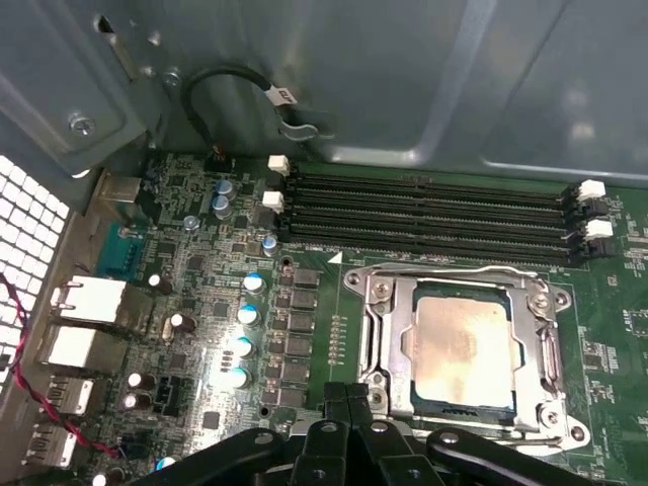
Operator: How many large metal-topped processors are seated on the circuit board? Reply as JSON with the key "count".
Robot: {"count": 1}
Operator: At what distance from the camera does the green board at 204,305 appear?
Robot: 182mm
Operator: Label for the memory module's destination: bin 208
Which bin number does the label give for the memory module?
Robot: The label says the memory module goes in bin 208.
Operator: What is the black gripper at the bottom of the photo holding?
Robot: Nothing
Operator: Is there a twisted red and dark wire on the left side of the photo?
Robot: Yes, there is.
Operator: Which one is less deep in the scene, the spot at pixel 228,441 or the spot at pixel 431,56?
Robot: the spot at pixel 228,441
